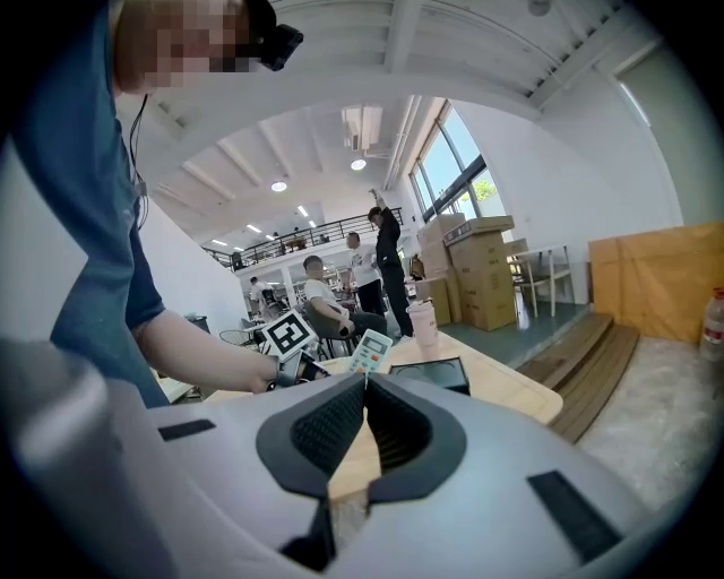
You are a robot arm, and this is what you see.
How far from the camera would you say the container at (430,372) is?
49 centimeters.

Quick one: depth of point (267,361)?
25 centimeters.

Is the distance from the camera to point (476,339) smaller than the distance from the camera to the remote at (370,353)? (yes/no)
No.

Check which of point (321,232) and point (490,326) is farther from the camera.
Point (321,232).

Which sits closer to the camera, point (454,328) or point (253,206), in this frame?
Point (454,328).

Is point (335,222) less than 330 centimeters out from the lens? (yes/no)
No.

